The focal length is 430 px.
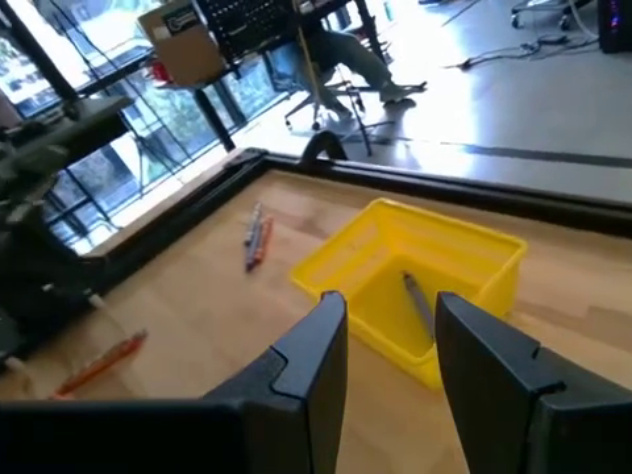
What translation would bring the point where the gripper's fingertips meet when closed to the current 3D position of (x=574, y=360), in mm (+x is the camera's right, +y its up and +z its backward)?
(141, -59, -144)

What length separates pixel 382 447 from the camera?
0.265 metres

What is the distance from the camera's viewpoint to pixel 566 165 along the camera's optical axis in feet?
5.697

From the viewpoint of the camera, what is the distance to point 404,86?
3.062m

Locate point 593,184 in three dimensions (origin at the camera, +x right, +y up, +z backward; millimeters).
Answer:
(1094, 205, -1576)

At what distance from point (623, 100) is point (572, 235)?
2.153 meters

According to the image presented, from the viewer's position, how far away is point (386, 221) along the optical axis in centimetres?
38.0

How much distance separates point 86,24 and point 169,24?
1.247 meters

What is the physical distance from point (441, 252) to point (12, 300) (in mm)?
502

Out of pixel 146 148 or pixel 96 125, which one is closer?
pixel 96 125

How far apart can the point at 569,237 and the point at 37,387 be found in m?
0.551

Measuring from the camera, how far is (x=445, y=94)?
2.803 meters

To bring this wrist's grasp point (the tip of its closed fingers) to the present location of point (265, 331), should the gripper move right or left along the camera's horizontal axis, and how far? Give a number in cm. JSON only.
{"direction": "left", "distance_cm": 6.6}

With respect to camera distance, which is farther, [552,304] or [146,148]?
[146,148]

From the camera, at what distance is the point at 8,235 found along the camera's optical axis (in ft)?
1.222

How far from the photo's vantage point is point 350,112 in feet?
10.124

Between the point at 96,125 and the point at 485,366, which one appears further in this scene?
the point at 96,125

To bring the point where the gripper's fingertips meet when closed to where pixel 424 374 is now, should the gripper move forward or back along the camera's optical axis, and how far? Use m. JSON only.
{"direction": "forward", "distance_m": 0.153}

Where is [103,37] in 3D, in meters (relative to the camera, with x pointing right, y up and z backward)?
(-1.398, 1.323, -2.956)

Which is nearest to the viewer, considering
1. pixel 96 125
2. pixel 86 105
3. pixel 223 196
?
pixel 223 196

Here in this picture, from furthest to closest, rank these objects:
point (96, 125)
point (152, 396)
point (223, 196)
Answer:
point (96, 125)
point (223, 196)
point (152, 396)

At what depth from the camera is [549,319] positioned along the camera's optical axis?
0.280 m

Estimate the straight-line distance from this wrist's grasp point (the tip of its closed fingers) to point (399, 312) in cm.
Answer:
24.4

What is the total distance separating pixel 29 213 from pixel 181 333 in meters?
0.172

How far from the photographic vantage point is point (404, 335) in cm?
32.4

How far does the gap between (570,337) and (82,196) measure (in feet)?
11.497

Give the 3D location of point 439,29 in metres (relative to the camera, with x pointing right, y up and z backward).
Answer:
(1.169, 1.962, -3.921)
